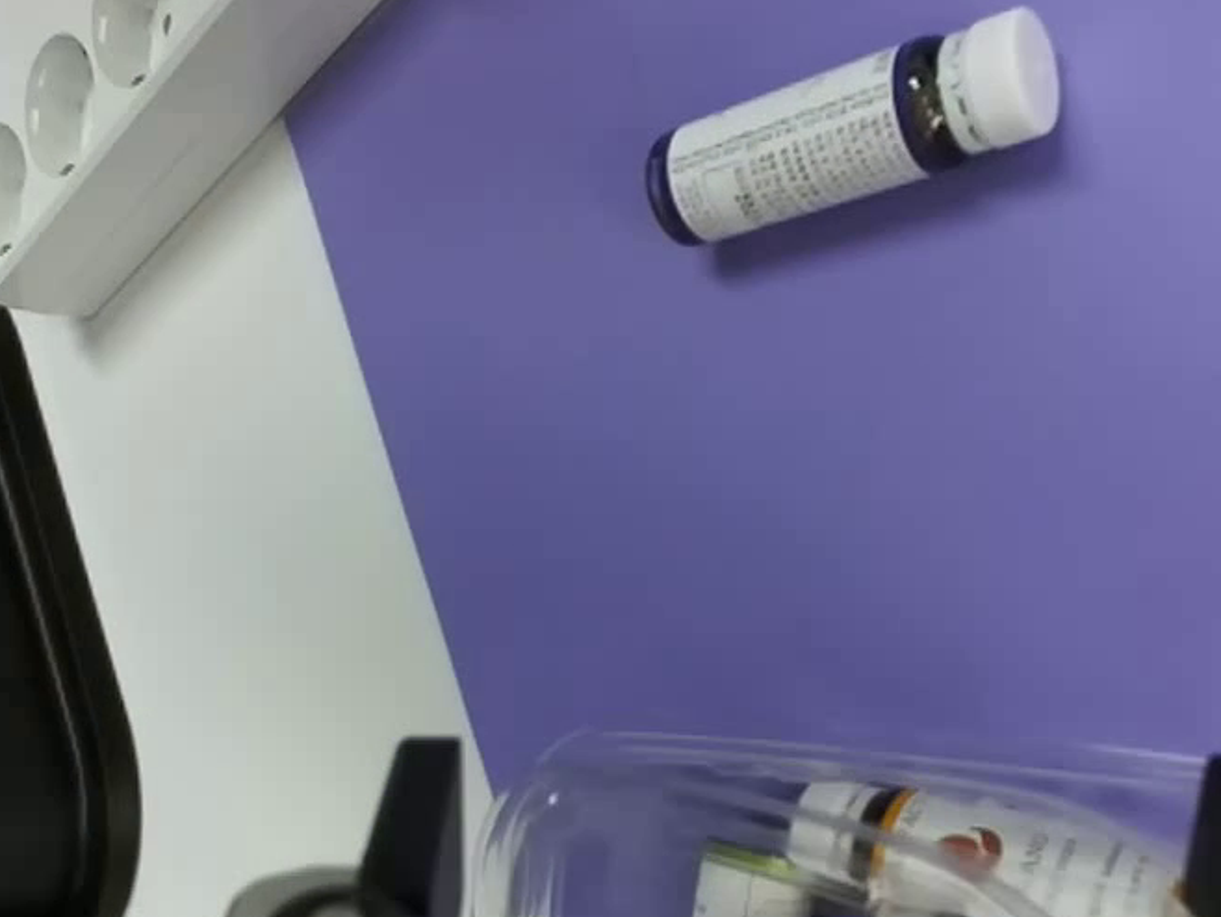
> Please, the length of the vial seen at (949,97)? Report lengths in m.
about 0.081 metres
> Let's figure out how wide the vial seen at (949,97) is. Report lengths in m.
about 0.024 metres
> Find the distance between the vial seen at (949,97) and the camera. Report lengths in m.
about 0.244 metres
